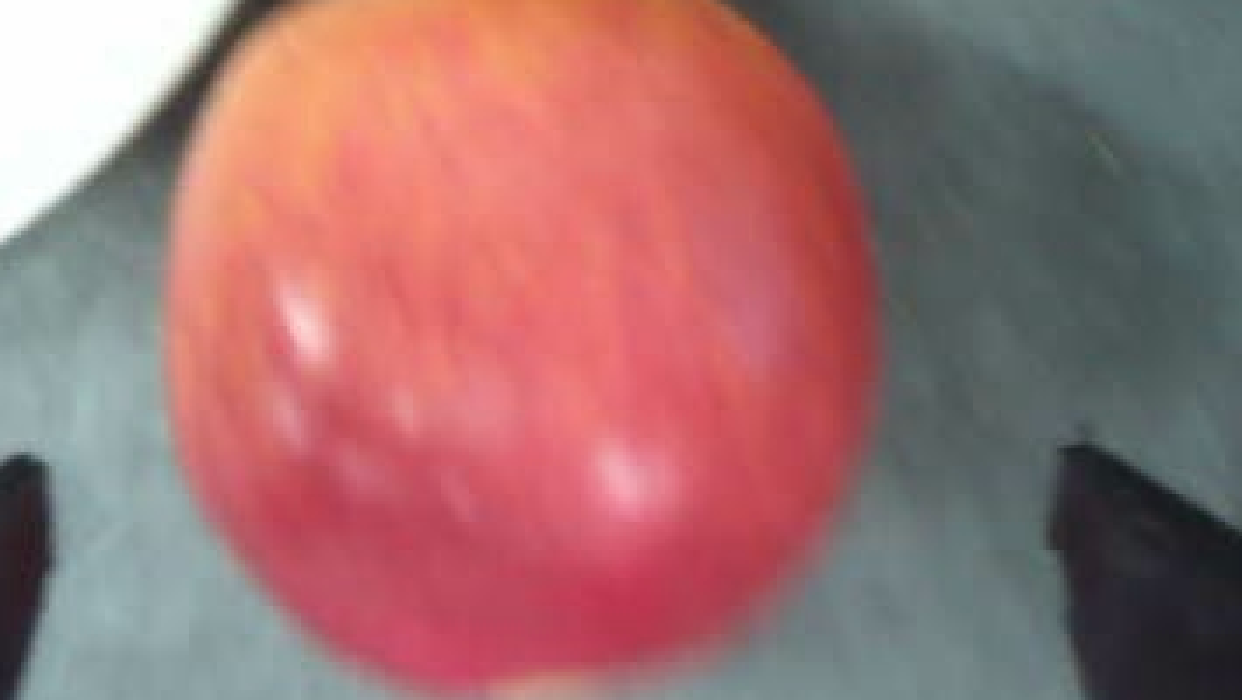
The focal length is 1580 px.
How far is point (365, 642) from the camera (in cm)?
15.7
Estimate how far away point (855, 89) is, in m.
0.210
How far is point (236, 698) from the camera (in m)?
0.211
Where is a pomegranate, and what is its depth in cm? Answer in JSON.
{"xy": [519, 267], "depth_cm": 14.0}
